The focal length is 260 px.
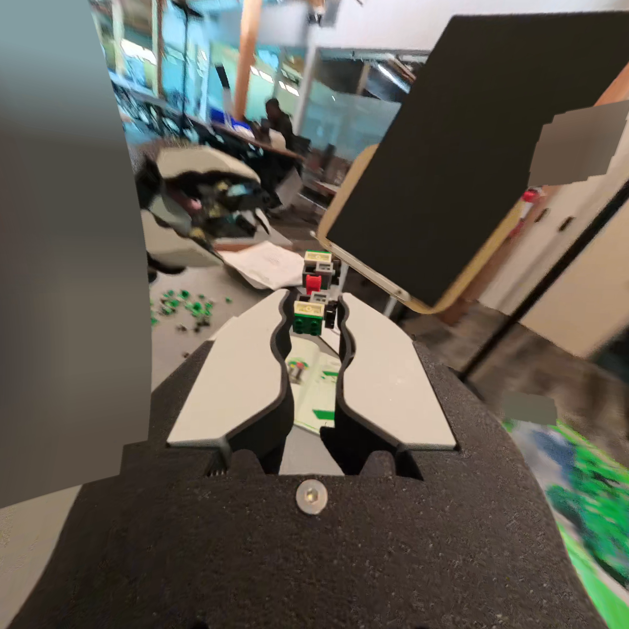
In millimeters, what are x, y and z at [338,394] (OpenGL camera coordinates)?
(7, -23, -75)

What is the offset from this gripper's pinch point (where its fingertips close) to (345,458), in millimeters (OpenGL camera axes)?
(42, -204, -214)

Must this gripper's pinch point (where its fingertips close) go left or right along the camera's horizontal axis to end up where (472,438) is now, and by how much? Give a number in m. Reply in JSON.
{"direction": "right", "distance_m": 0.038}

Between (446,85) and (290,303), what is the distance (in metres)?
0.583

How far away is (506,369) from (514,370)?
9.9 centimetres

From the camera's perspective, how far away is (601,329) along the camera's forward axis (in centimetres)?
275.7

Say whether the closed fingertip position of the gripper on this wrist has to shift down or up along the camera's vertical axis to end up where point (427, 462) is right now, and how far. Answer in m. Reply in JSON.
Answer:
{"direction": "down", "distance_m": 0.043}

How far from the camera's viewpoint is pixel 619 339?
2870 millimetres

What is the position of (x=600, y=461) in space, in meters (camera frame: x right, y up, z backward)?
(0.437, -0.224, -0.402)

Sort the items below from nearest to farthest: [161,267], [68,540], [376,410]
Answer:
[68,540] → [376,410] → [161,267]

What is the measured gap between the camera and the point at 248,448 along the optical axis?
66 millimetres

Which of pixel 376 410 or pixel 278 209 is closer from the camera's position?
pixel 376 410

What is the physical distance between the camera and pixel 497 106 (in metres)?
0.417

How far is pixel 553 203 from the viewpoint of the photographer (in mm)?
2793

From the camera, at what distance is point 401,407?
7.1cm

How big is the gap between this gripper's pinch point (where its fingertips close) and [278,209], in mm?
4028

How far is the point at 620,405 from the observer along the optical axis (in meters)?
2.270

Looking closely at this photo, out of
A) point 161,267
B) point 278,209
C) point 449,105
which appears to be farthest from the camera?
point 278,209

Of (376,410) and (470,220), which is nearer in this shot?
(376,410)

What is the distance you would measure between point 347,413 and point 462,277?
435 millimetres

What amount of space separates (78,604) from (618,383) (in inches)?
161.62

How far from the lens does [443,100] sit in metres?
0.469

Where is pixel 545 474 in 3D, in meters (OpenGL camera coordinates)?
(0.303, -0.210, -0.347)

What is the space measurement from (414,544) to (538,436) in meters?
0.513

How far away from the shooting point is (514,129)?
40.0 centimetres

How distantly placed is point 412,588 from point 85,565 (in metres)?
0.053

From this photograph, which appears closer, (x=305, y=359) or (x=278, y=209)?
(x=305, y=359)
